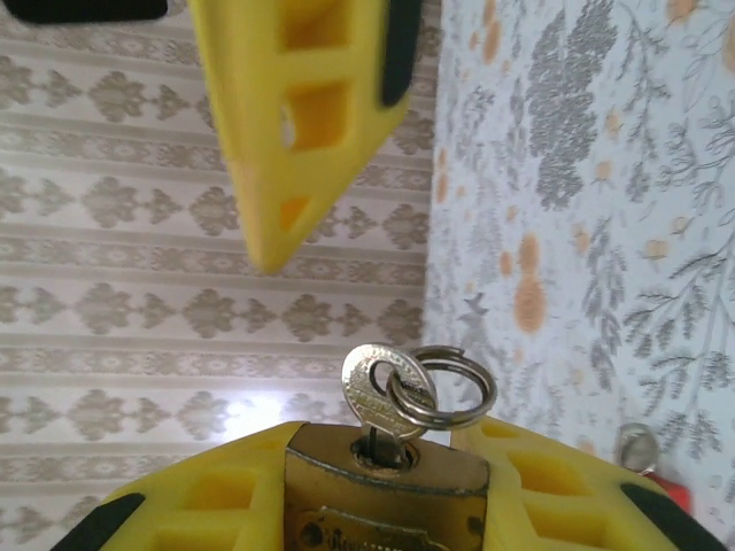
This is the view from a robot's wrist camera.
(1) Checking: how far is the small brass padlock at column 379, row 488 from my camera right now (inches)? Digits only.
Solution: 2.4
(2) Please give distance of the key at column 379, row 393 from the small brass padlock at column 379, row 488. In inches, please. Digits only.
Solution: 0.6
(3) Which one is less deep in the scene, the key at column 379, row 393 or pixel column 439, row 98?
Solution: key at column 379, row 393
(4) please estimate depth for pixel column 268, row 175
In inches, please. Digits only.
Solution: 2.6
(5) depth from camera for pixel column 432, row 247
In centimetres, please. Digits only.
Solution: 60.7
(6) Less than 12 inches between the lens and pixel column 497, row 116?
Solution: no
